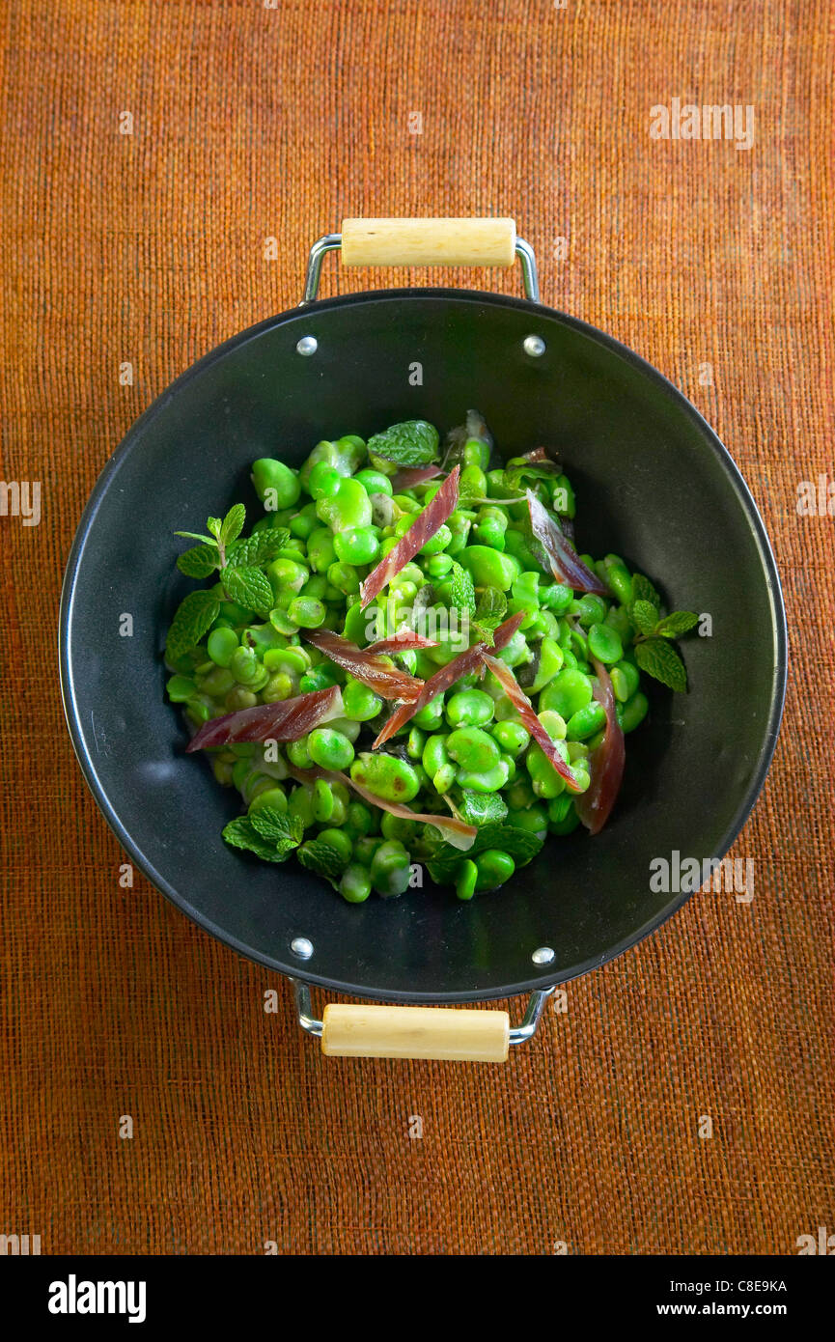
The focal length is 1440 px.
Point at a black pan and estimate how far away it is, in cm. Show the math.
Pixel: (619, 513)
Opposite edges: (114, 454), (748, 808)
Size in the image = sqrt((748 - 114)^2 + (808 - 454)^2) = 726 px
Physical size: about 29.6 cm
Depth = focal length * physical size / size in the image = 1440 * 29.6 / 726 = 58.7 cm
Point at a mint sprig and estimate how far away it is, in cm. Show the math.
Pixel: (266, 833)
Opposite edges: (223, 832), (302, 835)
Size in the image = sqrt((302 - 223)^2 + (835 - 832)^2) = 79 px
Physical size: about 3.2 cm
Depth = focal length * physical size / size in the image = 1440 * 3.2 / 79 = 58.3 cm
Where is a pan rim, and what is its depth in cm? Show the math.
Pixel: (471, 299)
Opposite edges: (64, 675), (783, 605)
Size in the image = sqrt((783 - 64)^2 + (675 - 605)^2) = 722 px
Physical size: about 27.9 cm
Depth = focal length * physical size / size in the image = 1440 * 27.9 / 722 = 55.6 cm
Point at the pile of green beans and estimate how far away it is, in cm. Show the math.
Pixel: (446, 725)
Opposite edges: (273, 460), (539, 838)
Size in the image = sqrt((539 - 273)^2 + (838 - 460)^2) = 462 px
Physical size: about 19.0 cm
Depth = focal length * physical size / size in the image = 1440 * 19.0 / 462 = 59.2 cm
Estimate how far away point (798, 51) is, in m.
0.713
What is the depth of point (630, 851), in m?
0.585
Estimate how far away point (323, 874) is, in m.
0.589
